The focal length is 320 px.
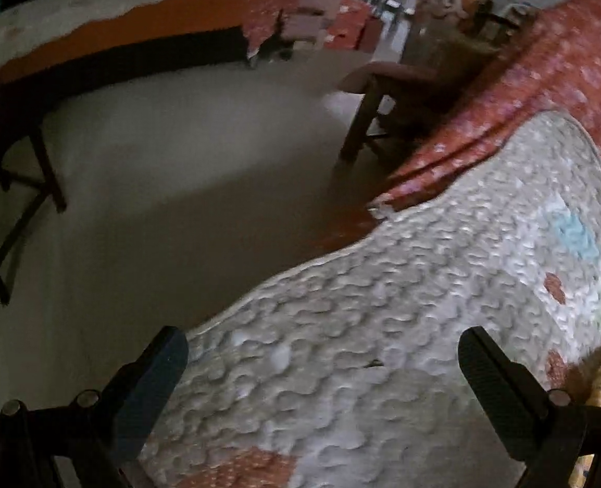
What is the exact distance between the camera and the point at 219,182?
79.5 centimetres

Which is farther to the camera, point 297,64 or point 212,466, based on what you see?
point 297,64

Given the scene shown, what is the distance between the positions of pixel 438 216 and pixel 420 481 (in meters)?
0.264

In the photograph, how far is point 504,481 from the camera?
5.60 inches

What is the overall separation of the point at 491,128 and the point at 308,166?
1.990ft

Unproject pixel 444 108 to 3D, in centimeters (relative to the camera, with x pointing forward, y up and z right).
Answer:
(63.3, 31.2, 32.7)

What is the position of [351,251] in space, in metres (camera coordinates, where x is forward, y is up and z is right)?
(0.278, -0.006, 0.045)

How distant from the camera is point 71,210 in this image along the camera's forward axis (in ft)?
2.082

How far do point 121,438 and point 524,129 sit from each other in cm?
49.0

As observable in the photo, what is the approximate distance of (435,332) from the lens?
22.2 centimetres

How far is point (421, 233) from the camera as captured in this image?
304 millimetres

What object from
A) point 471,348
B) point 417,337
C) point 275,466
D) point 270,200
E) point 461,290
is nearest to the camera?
point 471,348

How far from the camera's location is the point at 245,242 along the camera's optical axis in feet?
2.290

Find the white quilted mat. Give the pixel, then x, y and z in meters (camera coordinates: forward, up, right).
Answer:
[378,301], at (0.238, -0.044, 0.059)

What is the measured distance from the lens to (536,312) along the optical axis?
0.261 m

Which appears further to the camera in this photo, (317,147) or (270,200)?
(317,147)

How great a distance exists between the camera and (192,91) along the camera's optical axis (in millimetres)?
1043

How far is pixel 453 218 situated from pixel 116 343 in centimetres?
57.5
